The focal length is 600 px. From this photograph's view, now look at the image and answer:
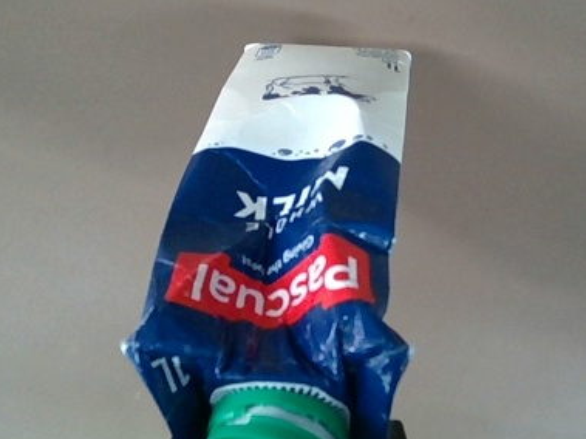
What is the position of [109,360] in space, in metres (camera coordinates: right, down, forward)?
(-0.158, 0.123, 0.525)

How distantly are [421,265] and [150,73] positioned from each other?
0.692ft

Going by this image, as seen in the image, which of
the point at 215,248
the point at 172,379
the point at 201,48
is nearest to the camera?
the point at 172,379

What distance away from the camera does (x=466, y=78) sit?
1.053 ft

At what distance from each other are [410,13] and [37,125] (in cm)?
24.2

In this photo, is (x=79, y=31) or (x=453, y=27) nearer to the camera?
(x=453, y=27)

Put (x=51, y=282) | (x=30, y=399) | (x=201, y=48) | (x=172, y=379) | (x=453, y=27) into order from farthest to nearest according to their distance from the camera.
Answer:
(x=30, y=399)
(x=51, y=282)
(x=201, y=48)
(x=453, y=27)
(x=172, y=379)

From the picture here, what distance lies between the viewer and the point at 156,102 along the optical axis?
1.198 ft

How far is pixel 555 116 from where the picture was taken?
325 millimetres

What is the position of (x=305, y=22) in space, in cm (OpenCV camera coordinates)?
(0.7, -10.4, 32.0)

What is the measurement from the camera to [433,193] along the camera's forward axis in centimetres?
36.8

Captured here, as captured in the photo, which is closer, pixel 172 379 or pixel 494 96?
pixel 172 379

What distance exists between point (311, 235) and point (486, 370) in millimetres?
359

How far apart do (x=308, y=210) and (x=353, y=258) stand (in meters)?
0.022

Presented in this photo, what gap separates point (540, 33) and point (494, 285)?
0.175 m

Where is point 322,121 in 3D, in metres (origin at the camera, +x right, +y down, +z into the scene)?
(0.009, -0.030, 0.186)

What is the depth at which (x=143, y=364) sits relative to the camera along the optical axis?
4.89 inches

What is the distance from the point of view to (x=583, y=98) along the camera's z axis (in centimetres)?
31.5

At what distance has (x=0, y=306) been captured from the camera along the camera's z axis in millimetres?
506

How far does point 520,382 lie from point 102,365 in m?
0.353

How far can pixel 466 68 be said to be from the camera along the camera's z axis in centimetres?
31.8

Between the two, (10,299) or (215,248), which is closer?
(215,248)

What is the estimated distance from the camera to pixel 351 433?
0.424 ft
